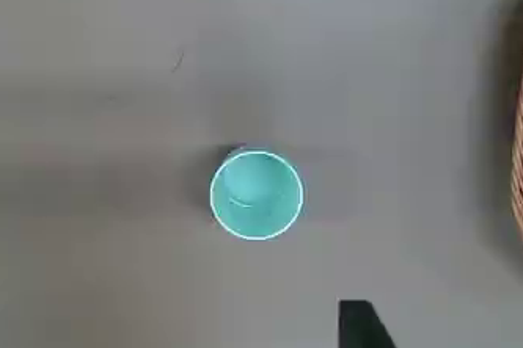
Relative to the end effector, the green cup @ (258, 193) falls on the right.
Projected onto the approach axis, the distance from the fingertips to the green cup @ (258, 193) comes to 16.1 inches.
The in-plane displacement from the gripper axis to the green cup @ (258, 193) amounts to 2.5 inches to the right and 3.4 inches down.
